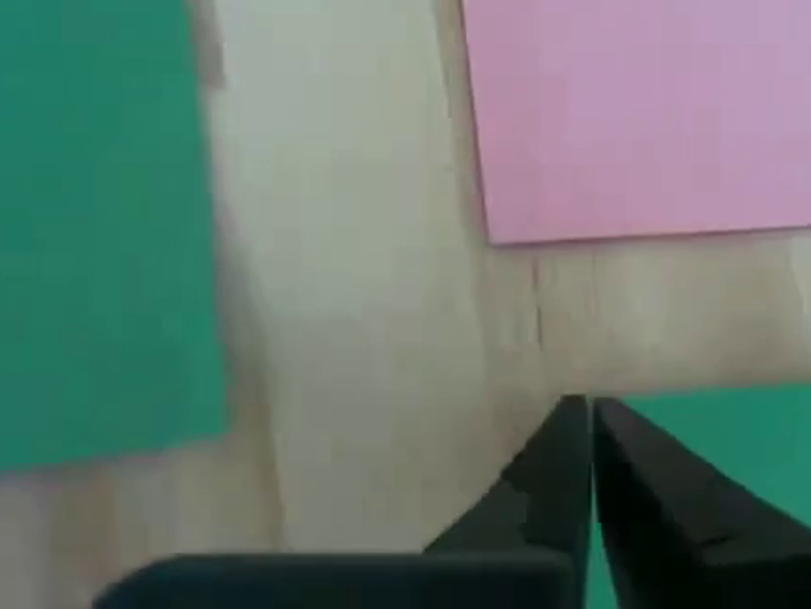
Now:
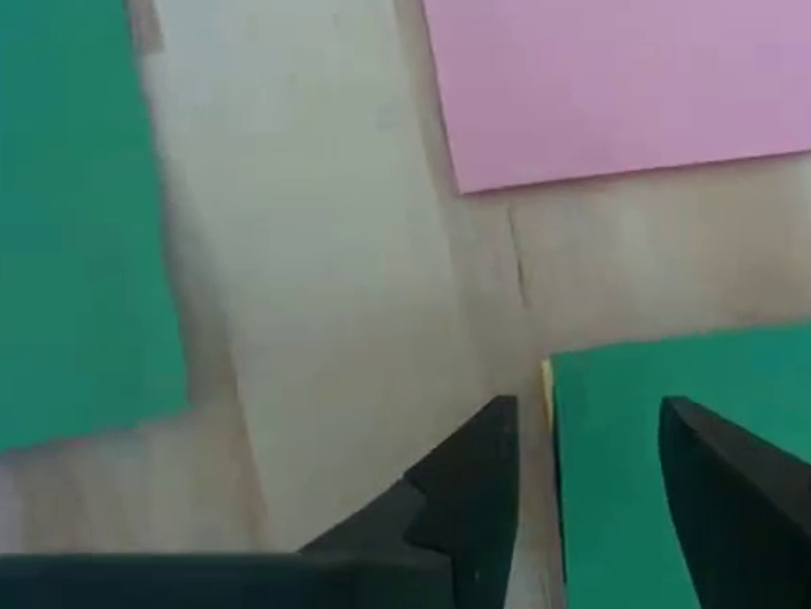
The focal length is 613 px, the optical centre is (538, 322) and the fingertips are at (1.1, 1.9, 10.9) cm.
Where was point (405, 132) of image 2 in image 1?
[442, 186]
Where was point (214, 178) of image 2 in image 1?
[265, 218]
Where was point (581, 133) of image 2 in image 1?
[602, 197]
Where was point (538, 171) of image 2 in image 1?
[562, 229]
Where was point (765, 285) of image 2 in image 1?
[754, 348]
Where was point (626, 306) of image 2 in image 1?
[631, 360]
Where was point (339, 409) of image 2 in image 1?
[363, 441]
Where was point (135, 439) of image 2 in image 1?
[162, 462]
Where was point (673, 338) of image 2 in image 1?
[672, 392]
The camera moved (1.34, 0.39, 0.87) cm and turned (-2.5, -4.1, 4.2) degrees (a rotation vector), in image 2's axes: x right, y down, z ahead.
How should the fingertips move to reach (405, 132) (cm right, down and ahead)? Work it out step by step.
Match in image 1: (442, 186)
Lens distortion: small
With the camera's turn undone = (442, 186) rotated by (2.5, 4.1, -4.2) degrees = (475, 165)
Disparity in x = 475 - 405 = 70 px
Pixels from centre = 475 - 538 = -63 px
Depth = (focal length · move right - pixels from centre · move ahead) / disparity = (613 · 1.34 - (-63) · 0.87) / 70 = (821.42 - (-54.81)) / 70 = 876.23 / 70 = 12.5 cm
Right of the camera = (x - centre x) · depth / focal length = (405 - 538) · 12.5 / 613 = -2.7 cm
Down from the camera = (y - centre y) · depth / focal length = (132 - 322) · 12.5 / 613 = -3.9 cm
Offset = (right, down, depth) - fingertips = (-2.7, -3.9, 12.5) - (1.1, 1.9, 10.9) = (-3.8, -5.8, 1.6) cm
Between the fingers? no
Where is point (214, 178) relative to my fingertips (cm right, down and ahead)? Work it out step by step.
Match in image 1: (265, 218)
Lens distortion: small
With the camera's turn undone = (265, 218) rotated by (2.5, 4.1, -4.2) degrees = (307, 212)
Disparity in x = 307 - 214 = 93 px
Pixels from centre = 307 - 538 = -231 px
Depth = (focal length · move right - pixels from centre · move ahead) / disparity = (613 · 1.34 - (-231) · 0.87) / 93 = (821.42 - (-200.97)) / 93 = 1022.39 / 93 = 11.0 cm
Right of the camera = (x - centre x) · depth / focal length = (214 - 538) · 11.0 / 613 = -5.8 cm
Down from the camera = (y - centre y) · depth / focal length = (178 - 322) · 11.0 / 613 = -2.6 cm
Offset = (right, down, depth) - fingertips = (-5.8, -2.6, 11.0) - (1.1, 1.9, 10.9) = (-6.9, -4.5, 0.1) cm
Between the fingers? no
